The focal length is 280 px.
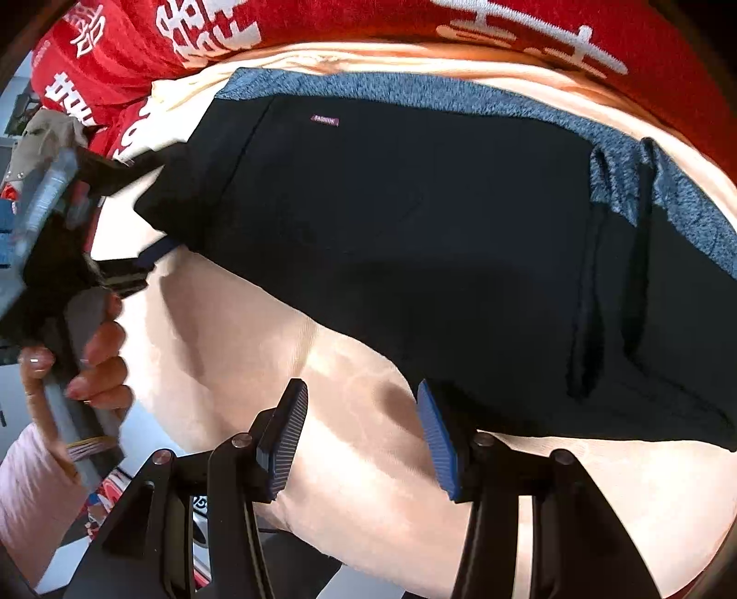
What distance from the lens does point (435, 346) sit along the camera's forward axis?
0.489 ft

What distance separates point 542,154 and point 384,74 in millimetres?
130

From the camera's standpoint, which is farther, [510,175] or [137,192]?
[137,192]

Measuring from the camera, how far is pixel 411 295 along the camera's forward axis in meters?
0.154

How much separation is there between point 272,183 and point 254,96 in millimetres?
109

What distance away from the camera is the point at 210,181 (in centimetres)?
20.1

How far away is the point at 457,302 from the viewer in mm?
143

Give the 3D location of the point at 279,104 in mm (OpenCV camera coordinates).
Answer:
(-70, -176, 185)

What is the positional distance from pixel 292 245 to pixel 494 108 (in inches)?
6.48

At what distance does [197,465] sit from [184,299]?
223 millimetres

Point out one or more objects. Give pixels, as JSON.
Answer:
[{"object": "folded ridge", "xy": [612, 276]}]

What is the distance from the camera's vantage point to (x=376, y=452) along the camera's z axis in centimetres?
17.3

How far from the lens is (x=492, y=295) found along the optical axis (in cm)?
13.6

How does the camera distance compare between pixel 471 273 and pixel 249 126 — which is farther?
pixel 249 126

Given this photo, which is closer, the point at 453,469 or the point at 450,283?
the point at 453,469

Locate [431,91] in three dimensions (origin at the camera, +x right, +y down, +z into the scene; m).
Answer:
(0.048, -0.155, 0.150)

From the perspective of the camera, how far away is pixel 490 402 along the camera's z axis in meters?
0.137

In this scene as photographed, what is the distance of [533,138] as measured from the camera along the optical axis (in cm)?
12.3
